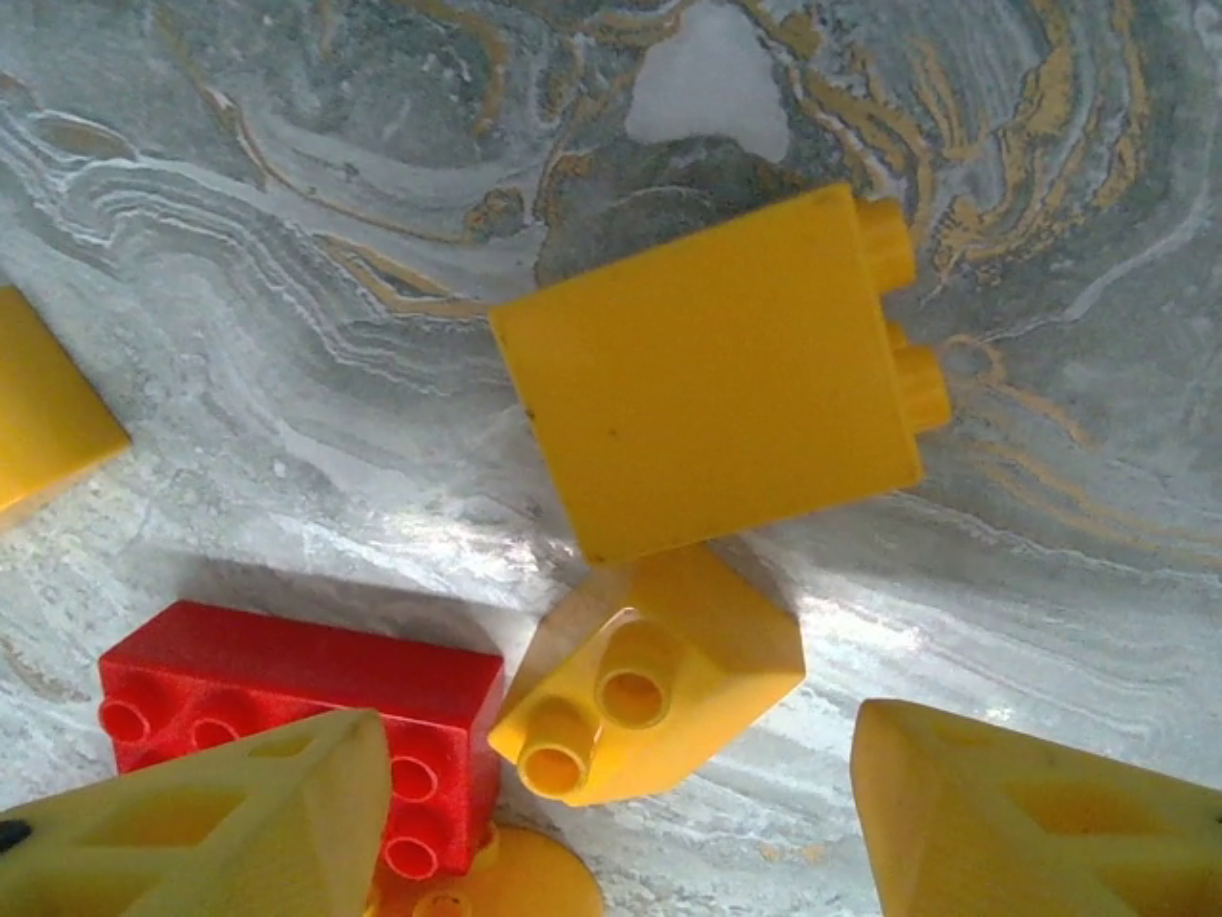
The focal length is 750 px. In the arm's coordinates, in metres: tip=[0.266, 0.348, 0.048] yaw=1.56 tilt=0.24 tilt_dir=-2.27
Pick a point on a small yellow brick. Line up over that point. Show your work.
Small yellow brick: pixel (652, 698)
Where the gripper would land: (624, 731)
Error right in the image ≈ 0.004 m
Error up in the image ≈ 0.007 m
Image right, in the arm's axes = (cos(yaw), sin(yaw)) = (cos(1.56), sin(1.56)) = (0.011, 1.000)
Image up, in the arm's axes = (-sin(yaw), cos(yaw)) = (-1.000, 0.011)
Move = error right × image right + error up × image up = 0.004 × (0.011, 1.000) + 0.007 × (-1.000, 0.011) = (-0.007, 0.004) m
Target = tip + move = (0.266, 0.348) + (-0.007, 0.004) = (0.259, 0.352) m
Length of the move = √((-0.007)² + 0.004²) = 0.008 m
Lined up before moving (within 0.02 m)? 0.008 < 0.02, so yes
